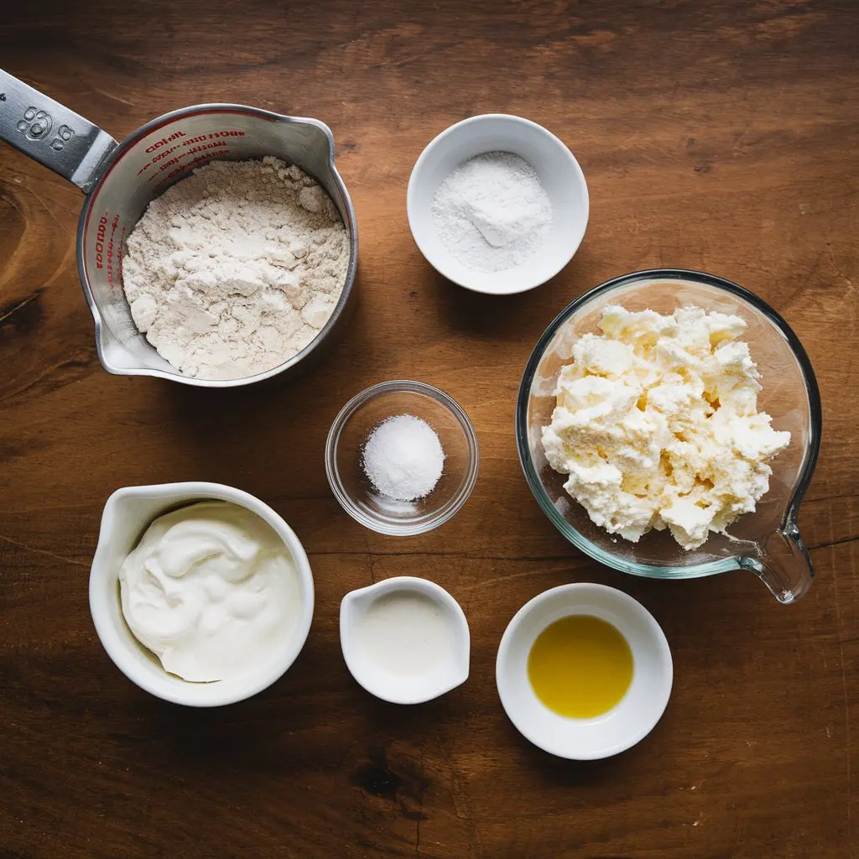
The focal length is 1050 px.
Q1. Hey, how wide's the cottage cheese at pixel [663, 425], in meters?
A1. approx. 0.098 meters

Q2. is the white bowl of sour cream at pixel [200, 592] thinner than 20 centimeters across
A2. yes

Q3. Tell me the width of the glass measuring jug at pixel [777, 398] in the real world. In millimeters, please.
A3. approx. 128 millimeters

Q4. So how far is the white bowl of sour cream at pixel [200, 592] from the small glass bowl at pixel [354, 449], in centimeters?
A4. approx. 9.3 centimeters

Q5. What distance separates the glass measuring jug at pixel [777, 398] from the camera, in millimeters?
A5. approx. 448 millimeters

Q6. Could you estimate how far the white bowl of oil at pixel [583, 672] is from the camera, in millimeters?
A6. approx. 476 millimeters

